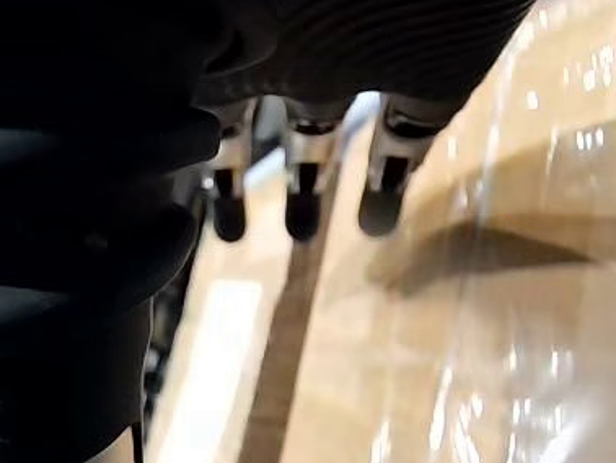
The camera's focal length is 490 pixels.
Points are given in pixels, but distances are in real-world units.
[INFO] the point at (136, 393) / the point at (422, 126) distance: 8 centimeters
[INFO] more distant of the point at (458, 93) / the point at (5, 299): the point at (458, 93)
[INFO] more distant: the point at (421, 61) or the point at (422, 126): the point at (422, 126)
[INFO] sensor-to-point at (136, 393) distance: 7 centimeters
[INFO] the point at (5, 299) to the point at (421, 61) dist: 7 centimeters
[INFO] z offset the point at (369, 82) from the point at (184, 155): 3 centimeters
